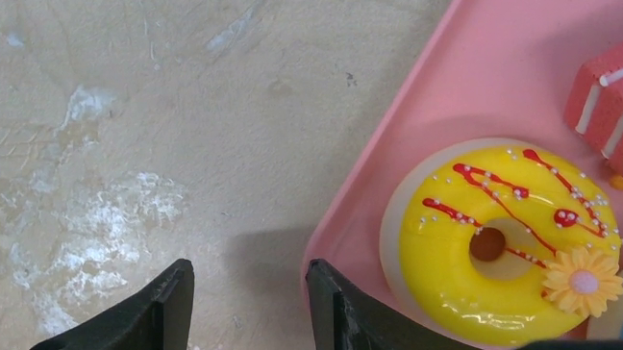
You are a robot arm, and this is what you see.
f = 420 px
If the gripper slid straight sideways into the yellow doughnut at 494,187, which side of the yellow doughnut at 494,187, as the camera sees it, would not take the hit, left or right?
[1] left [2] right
[2]
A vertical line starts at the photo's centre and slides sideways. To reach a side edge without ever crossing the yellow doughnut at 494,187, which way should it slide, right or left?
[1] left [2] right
[1]
